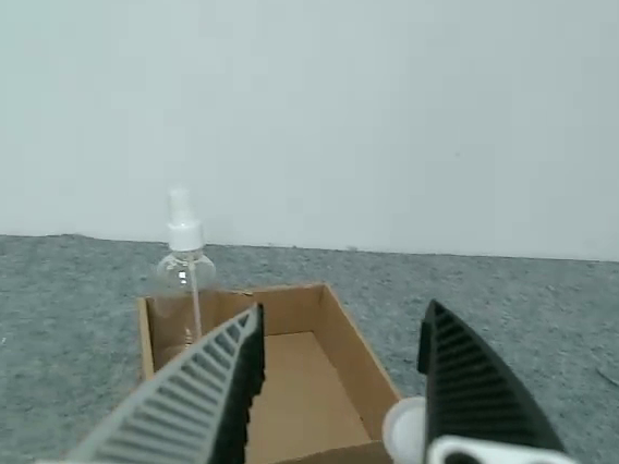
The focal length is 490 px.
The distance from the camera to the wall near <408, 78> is 51 centimetres.
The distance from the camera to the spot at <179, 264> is 35 centimetres.
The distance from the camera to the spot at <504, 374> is 9 centimetres.
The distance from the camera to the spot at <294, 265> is 57 centimetres.
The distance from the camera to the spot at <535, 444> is 7 centimetres.
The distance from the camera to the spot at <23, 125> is 49 centimetres.
